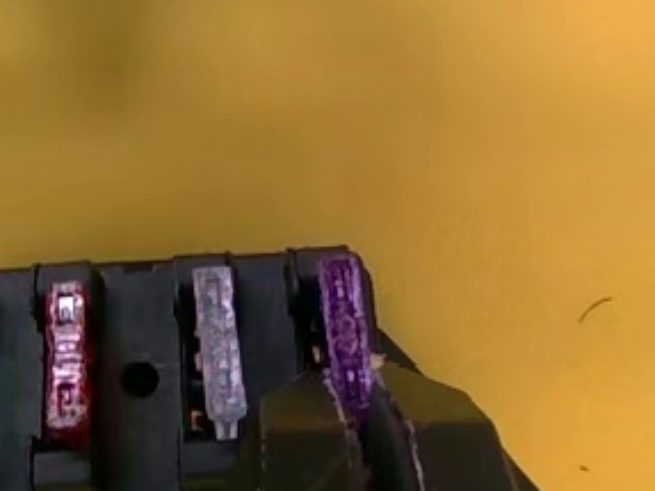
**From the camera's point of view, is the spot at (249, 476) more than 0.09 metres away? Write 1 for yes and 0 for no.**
0

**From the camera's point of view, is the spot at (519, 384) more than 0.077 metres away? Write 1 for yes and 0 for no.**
1

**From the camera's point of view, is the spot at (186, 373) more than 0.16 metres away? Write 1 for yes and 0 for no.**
0

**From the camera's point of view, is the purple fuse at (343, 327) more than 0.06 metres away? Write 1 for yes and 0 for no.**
1

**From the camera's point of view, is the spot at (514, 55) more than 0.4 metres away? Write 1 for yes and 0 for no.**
0

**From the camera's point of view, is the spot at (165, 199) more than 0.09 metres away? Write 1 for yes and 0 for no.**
1

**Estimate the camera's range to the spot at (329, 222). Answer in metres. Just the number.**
0.150

